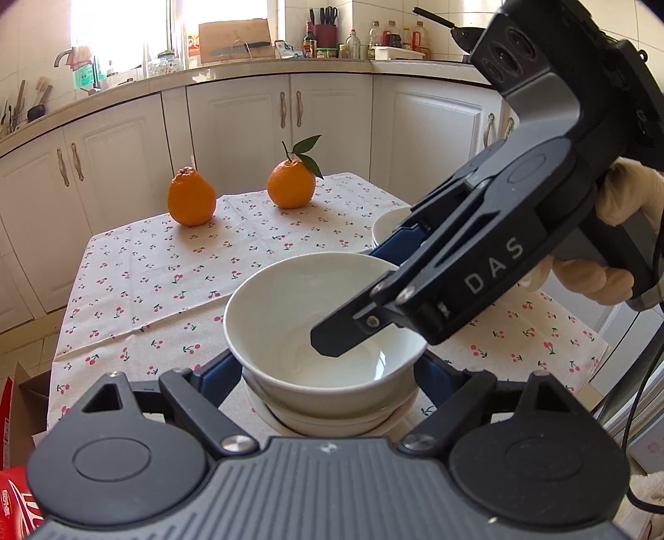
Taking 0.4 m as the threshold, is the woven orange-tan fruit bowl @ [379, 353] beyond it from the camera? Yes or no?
No woven orange-tan fruit bowl in view, so I can't say.
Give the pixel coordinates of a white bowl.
[284, 315]
